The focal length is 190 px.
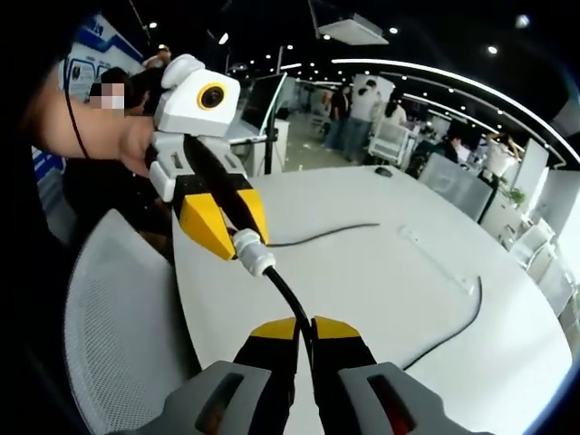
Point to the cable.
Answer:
(286, 293)

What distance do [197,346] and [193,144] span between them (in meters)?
0.28

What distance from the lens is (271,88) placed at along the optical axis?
1.775 ft

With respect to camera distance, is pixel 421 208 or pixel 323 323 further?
pixel 421 208

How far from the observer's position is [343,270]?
1.264ft

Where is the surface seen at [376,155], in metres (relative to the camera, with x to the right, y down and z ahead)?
(1.112, -1.001, 2.459)

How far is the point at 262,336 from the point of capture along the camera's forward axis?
78 mm

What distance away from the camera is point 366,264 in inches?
15.99

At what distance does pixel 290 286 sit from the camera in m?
0.34

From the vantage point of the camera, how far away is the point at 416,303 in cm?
32.6

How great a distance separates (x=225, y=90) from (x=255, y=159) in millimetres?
1962

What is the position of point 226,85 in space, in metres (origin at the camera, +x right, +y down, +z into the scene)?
(-0.067, -0.128, 0.132)

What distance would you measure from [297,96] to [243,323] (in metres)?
5.67

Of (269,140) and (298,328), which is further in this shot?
(269,140)

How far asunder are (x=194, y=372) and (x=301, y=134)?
192.00 inches

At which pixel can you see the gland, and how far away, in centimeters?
(251, 249), 11.2 centimeters

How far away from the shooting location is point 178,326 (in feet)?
0.82

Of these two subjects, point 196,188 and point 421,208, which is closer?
point 196,188

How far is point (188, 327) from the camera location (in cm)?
24.0
